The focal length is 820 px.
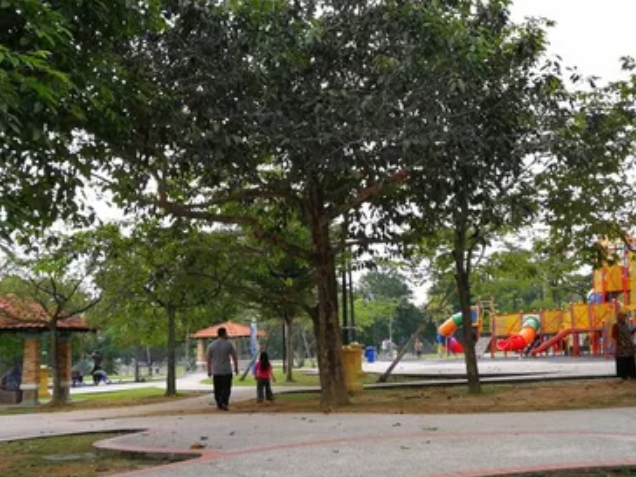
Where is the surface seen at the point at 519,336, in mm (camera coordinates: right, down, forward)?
(11738, 5675, 47862)

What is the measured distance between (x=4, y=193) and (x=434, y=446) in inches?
216

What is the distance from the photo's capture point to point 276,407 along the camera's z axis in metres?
17.1

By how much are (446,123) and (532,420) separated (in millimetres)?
4515

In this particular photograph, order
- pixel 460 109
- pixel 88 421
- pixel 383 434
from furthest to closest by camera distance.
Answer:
1. pixel 88 421
2. pixel 460 109
3. pixel 383 434

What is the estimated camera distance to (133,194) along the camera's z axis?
13.7 meters

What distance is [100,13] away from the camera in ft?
26.4

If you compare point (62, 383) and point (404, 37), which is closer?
point (404, 37)

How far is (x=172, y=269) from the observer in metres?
18.8

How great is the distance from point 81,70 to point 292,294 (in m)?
13.2

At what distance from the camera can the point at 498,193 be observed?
14598 mm

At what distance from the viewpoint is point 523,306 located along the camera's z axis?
75477 mm

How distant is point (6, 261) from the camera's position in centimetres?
2409

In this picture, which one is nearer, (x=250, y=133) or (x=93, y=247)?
(x=250, y=133)

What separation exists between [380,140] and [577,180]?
577 centimetres

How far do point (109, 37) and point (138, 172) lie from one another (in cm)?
511

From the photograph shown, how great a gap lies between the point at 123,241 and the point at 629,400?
33.7ft

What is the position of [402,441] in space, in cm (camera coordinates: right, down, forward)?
(100, 240, 979)

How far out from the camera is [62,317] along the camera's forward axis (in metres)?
24.8

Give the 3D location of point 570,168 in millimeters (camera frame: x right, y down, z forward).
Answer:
(4752, -1318, 15375)

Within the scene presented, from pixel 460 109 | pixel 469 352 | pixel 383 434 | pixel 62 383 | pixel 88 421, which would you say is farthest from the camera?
pixel 62 383

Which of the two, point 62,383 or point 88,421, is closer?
point 88,421

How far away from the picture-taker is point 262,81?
1225 cm
